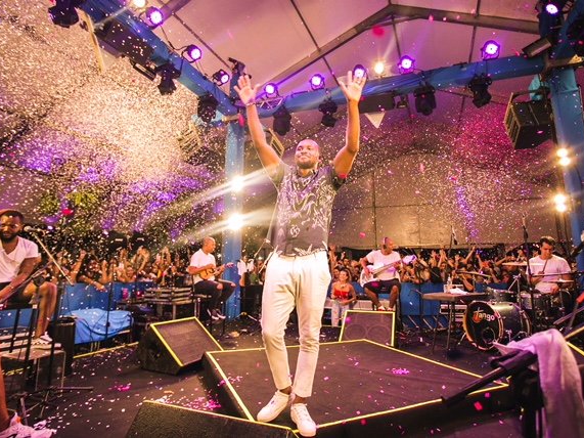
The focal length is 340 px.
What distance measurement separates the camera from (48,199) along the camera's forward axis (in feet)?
32.3

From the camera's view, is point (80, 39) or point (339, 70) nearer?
point (80, 39)

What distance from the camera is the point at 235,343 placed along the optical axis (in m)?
6.33

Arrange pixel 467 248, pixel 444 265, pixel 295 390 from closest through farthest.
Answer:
1. pixel 295 390
2. pixel 444 265
3. pixel 467 248

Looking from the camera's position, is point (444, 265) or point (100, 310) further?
point (444, 265)

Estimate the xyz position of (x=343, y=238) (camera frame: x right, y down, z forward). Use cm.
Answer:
(213, 83, 1419)

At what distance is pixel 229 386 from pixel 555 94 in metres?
8.55

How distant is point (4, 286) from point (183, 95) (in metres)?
7.13

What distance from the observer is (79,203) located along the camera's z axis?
397 inches

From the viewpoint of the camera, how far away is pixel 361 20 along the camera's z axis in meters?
8.69

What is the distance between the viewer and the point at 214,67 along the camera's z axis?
902 cm

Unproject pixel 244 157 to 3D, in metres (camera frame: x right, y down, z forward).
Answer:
(-1.50, -1.97, 10.76)

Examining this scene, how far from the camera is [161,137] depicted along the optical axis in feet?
34.6

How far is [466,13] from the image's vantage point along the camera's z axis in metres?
7.96

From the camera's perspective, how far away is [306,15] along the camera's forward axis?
8.05 m

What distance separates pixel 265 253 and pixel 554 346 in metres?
13.6

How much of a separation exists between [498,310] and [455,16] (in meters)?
6.75

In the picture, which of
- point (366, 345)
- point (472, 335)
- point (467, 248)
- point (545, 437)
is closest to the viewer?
point (545, 437)

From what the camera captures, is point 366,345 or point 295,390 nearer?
point 295,390

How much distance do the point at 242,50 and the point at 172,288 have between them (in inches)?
238

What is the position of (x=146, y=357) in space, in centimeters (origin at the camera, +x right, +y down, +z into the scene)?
(-198, 189, 458)

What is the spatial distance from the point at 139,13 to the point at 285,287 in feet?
23.1

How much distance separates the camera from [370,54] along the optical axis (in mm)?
9727
